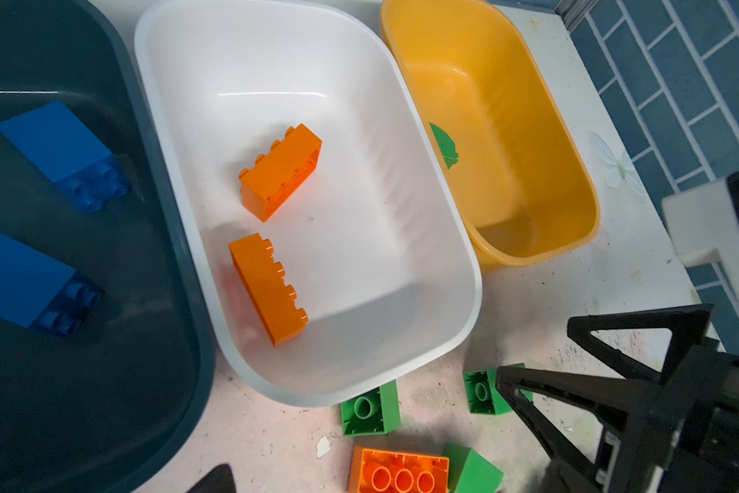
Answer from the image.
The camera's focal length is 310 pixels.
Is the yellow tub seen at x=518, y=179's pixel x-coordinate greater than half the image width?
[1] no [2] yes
2

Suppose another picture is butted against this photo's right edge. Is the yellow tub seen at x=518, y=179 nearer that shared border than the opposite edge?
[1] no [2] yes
2

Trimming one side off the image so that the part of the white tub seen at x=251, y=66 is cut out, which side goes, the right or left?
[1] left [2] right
1

